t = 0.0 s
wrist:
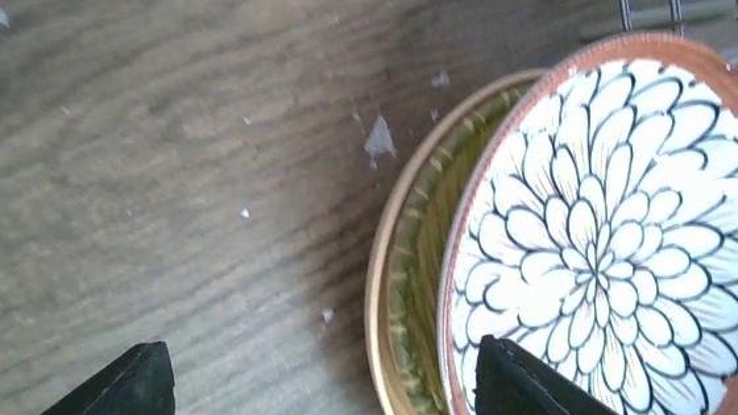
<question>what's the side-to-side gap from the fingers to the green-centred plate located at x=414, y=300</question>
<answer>Right: 1.4 inches.</answer>
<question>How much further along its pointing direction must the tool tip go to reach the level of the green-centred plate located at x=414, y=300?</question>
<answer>Approximately 3.5 inches.</answer>
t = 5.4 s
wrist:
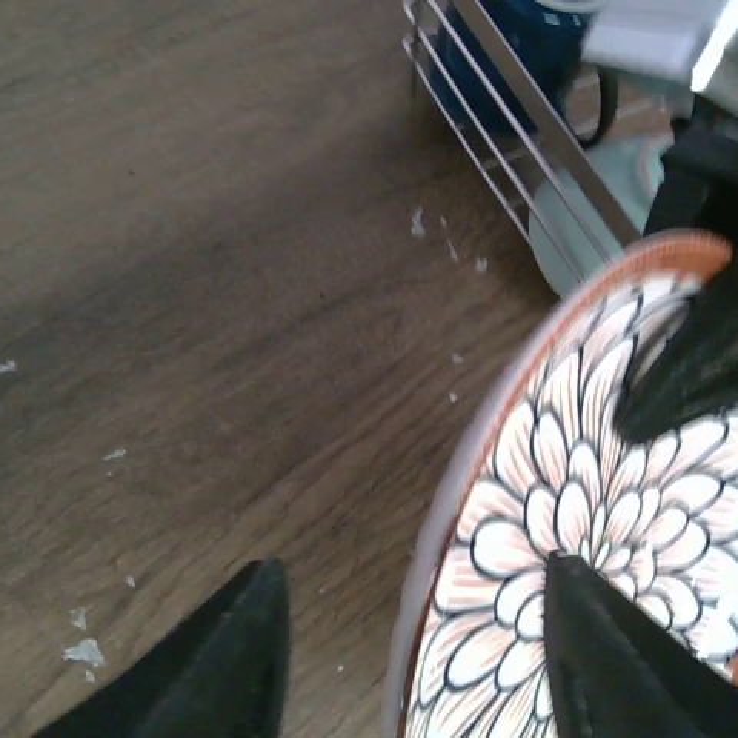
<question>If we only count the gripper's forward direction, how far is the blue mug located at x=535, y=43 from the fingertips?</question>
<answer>Approximately 10.7 inches.</answer>
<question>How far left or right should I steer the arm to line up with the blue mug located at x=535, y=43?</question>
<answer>Right: 2.4 inches.</answer>
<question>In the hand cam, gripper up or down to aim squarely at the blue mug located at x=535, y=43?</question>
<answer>Up.</answer>
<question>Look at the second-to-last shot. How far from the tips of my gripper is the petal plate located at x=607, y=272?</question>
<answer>Approximately 7.8 inches.</answer>
